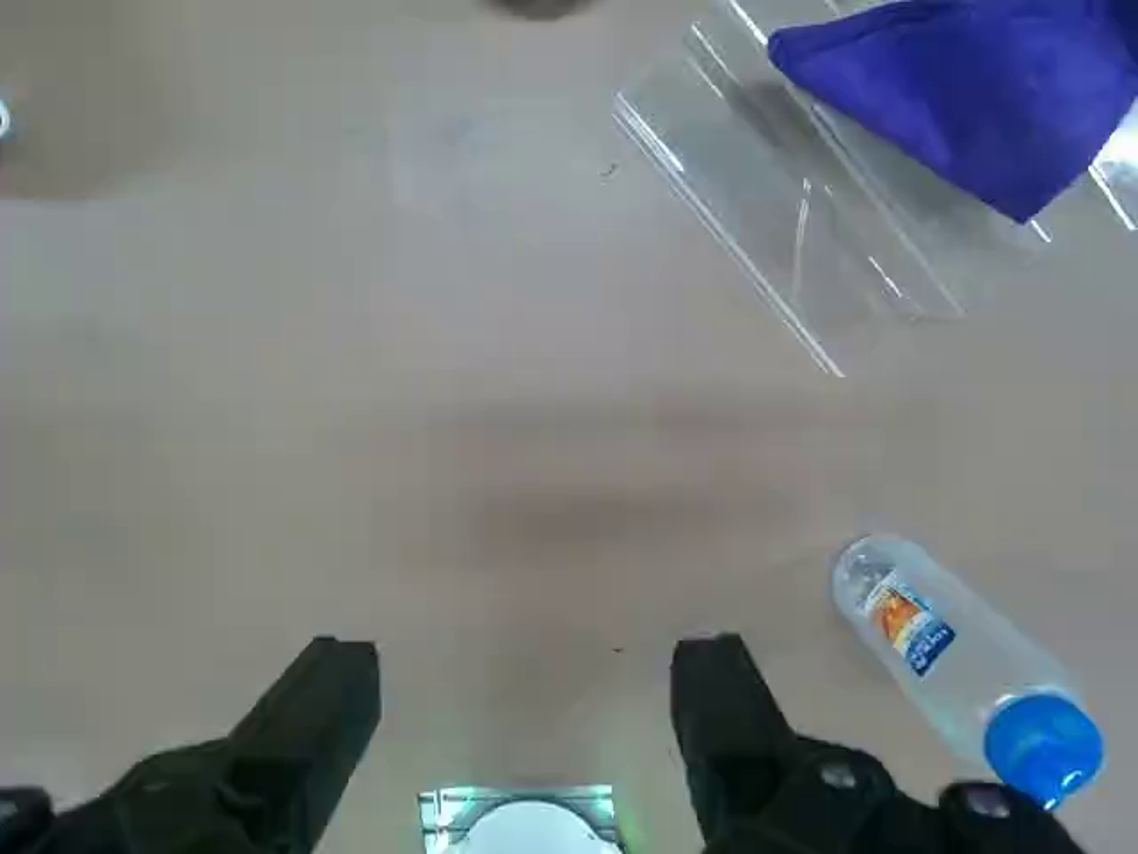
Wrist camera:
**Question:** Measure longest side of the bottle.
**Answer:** 9.6 inches

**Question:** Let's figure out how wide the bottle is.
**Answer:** 3.4 inches

